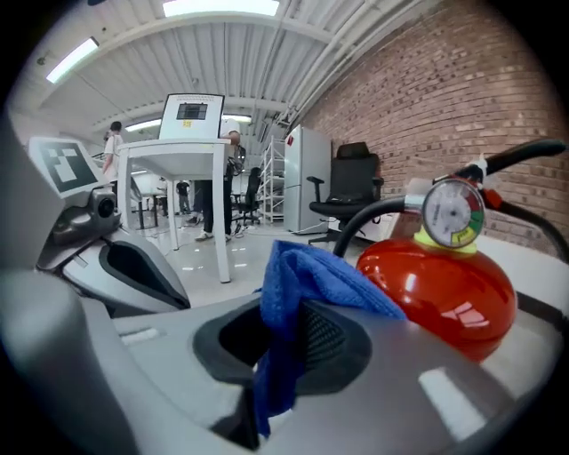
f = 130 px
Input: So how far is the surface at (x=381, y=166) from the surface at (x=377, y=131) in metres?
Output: 0.40
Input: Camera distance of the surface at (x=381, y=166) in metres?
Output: 1.13
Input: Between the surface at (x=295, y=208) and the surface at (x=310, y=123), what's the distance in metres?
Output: 1.98
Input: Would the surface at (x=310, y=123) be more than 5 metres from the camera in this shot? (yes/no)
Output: no
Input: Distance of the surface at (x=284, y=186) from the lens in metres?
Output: 2.11
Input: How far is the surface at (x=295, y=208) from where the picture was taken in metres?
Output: 1.81
